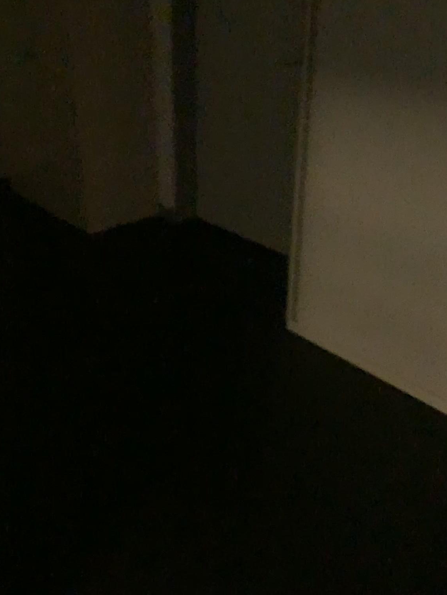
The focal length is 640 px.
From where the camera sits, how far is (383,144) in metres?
2.09

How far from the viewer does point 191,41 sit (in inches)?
134

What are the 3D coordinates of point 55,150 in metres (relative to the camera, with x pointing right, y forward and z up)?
(-0.98, 3.66, 0.86)

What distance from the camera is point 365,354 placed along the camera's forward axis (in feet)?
8.04

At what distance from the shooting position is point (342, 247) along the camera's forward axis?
239cm

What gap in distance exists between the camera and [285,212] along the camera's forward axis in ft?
11.0

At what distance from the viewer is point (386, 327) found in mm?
2338

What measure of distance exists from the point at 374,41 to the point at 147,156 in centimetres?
199

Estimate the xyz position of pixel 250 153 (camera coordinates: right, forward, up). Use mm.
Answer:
(144, 3377, 771)

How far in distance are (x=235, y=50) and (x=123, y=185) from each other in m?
1.04

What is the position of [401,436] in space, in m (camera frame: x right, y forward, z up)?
(0.59, 2.15, -0.46)

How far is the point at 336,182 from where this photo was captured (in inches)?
90.7

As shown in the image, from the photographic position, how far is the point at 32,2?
10.9ft

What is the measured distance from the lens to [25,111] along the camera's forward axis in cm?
380
